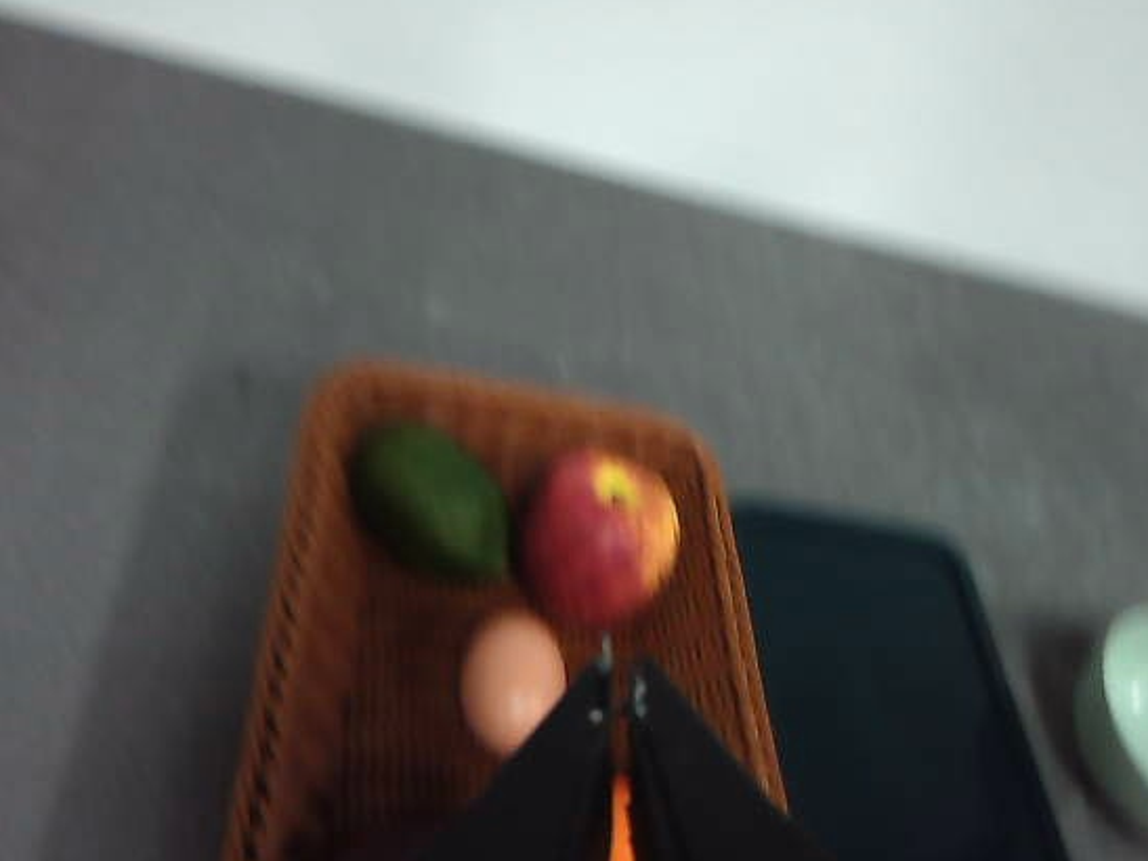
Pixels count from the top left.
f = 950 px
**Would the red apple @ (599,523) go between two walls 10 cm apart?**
Yes.

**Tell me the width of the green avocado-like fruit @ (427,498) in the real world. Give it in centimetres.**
6.4 cm.

